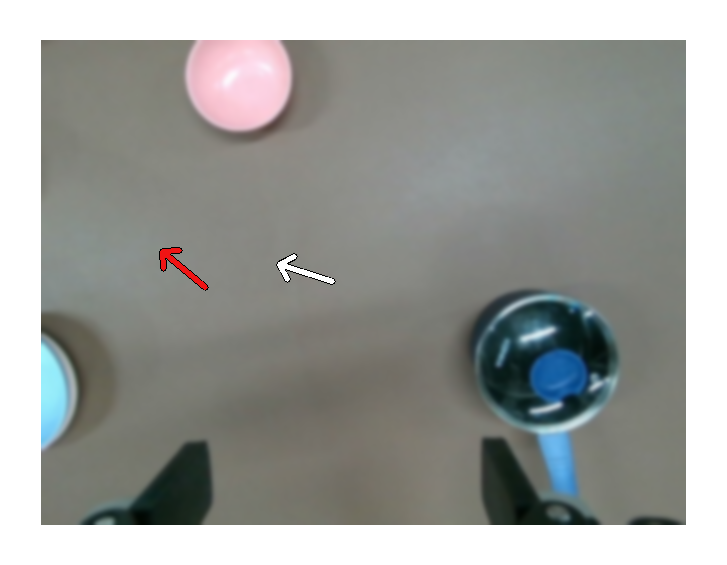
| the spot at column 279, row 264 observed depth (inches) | 26.0 |
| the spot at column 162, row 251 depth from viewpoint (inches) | 26.6 |
